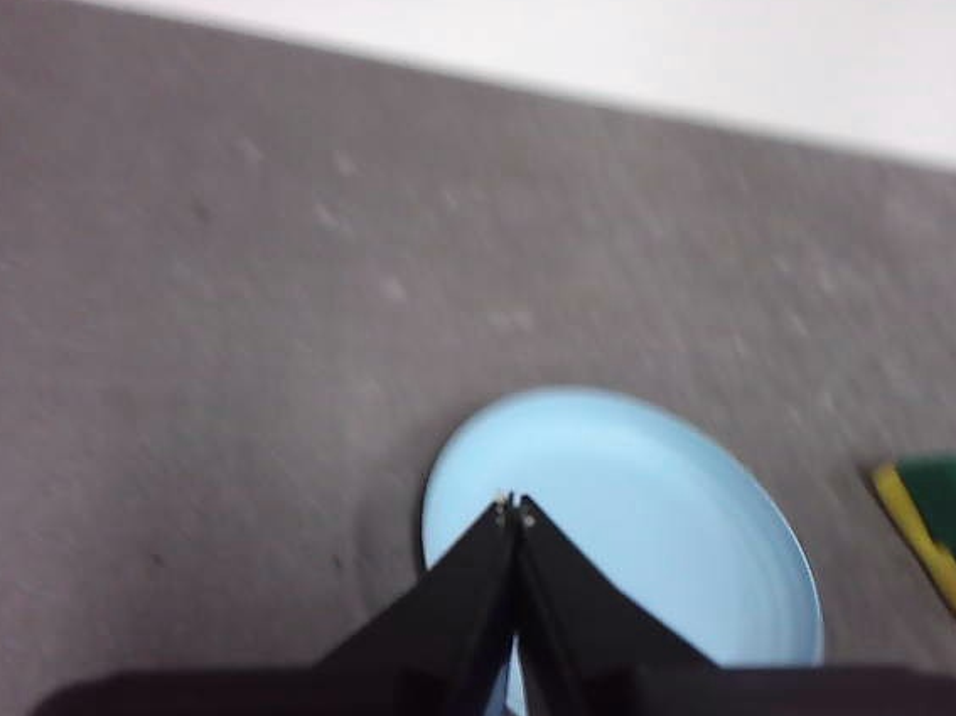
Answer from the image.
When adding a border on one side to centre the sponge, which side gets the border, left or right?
Right.
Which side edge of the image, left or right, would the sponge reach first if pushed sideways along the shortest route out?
Right.
